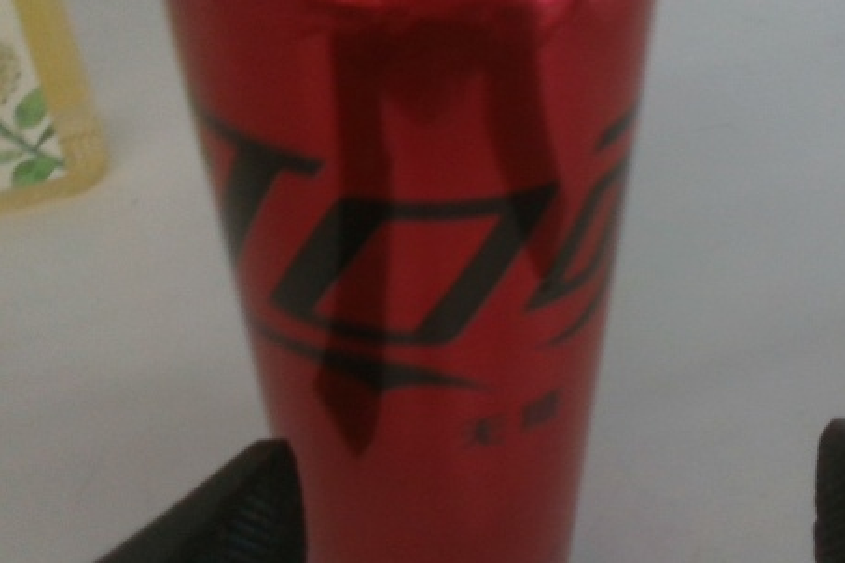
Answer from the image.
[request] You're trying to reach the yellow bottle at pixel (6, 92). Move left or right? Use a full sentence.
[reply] Measured against the claw, the yellow bottle at pixel (6, 92) lies left.
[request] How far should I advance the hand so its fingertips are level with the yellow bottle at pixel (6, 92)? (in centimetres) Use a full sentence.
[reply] Projected onto the approach axis, the distance from the fingertips to the yellow bottle at pixel (6, 92) comes to 15.4 cm.
